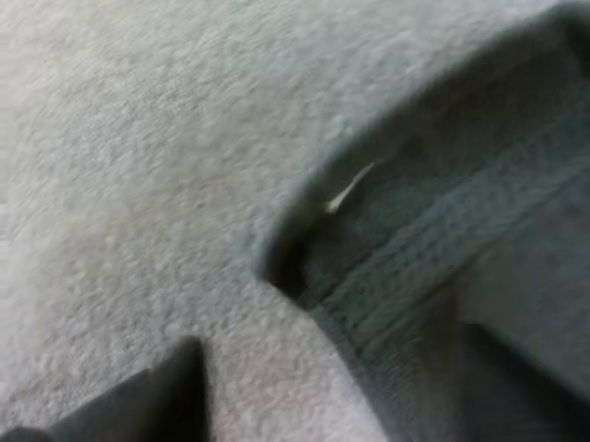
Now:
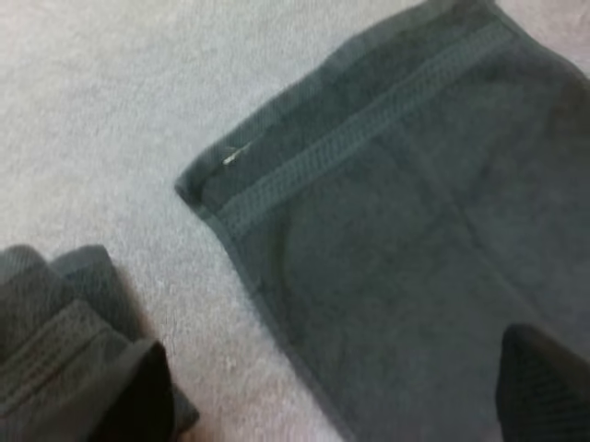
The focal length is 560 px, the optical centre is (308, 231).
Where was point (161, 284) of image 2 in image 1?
[248, 417]
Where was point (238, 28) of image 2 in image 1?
out of view
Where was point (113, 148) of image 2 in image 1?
[143, 186]
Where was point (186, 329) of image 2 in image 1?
out of view
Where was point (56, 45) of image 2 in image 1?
out of view
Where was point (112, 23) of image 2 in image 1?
out of view
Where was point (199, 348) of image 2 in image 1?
out of view
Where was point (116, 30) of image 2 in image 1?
out of view
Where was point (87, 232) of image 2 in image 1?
[124, 332]
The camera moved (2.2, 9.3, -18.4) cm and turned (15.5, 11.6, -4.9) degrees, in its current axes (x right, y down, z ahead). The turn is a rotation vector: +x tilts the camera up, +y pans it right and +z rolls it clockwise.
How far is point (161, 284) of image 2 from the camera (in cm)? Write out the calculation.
Same point in image 1: (248, 417)
Lens distortion: small
Without the rotation = (248, 417) rotated by (-15.5, -11.6, 4.9) degrees = (84, 610)
Disparity in y = 610 − 284 = 326 px
Pixels from centre = 610 − 231 = 379 px
Depth = (focal length × move down − pixels from centre × move ahead) ÷ disparity = (560 × 9.3 − 379 × (-18.4)) ÷ 326 = (5208 − (-6973.6)) ÷ 326 = 12181.6 ÷ 326 = 37.4 cm
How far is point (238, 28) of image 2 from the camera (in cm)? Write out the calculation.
Same point in image 1: out of view, so can't triangulate
Estimated depth ≈ 42.3 cm
